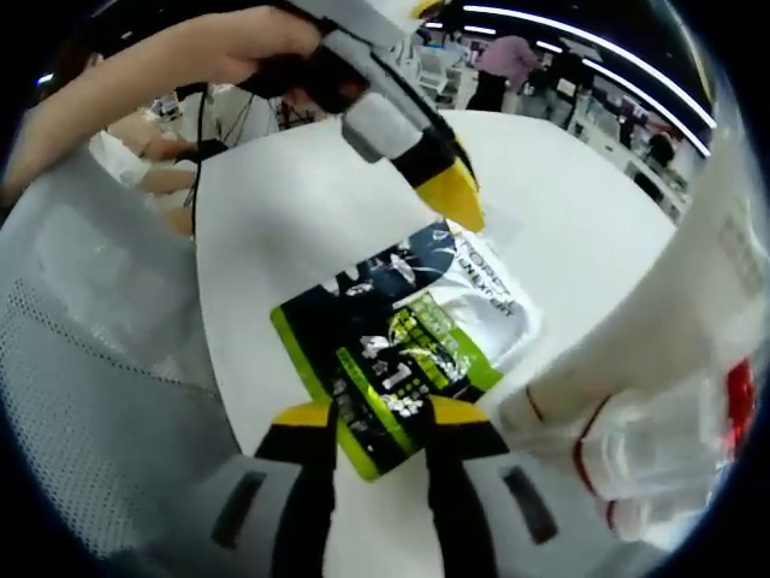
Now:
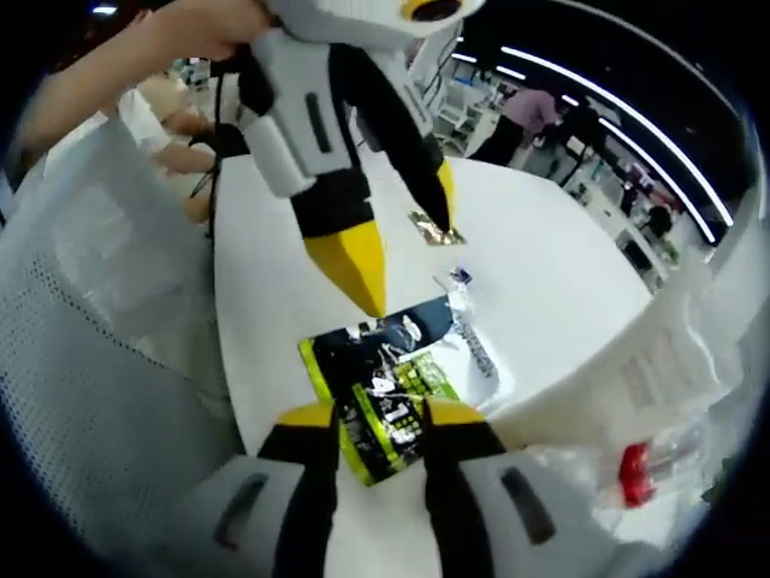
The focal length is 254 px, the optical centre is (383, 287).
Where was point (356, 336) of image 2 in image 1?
[335, 291]
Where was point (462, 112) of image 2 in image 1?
[441, 76]
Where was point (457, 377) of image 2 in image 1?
[470, 319]
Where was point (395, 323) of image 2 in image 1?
[381, 265]
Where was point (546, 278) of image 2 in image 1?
[558, 203]
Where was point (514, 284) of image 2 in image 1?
[522, 211]
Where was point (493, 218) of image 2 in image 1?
[486, 153]
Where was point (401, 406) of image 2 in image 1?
[401, 367]
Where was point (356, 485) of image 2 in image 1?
[357, 481]
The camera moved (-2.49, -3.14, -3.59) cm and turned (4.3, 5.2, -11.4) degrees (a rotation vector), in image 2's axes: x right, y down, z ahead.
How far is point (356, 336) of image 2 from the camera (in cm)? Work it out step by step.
Match in image 1: (335, 291)
Lens distortion: small
Corrected for the turn = (335, 291) rotated by (-4.3, -5.2, 11.4) degrees = (309, 298)
Shift in x = 309 - 356 = -47 px
Pixels from centre = 309 - 383 = -74 px
Depth = (focal length · move right - pixels from centre · move ahead) / shift = (254 · (-2.49) - (-74) · (-3.59)) / (-47) = (-632.46 - 265.66) / (-47) = -898.12 / (-47) = 19.1 cm
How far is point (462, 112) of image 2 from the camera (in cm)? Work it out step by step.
Match in image 1: (441, 76)
Lens distortion: too large to triangulate
Depth by eye ≈ 247.3 cm
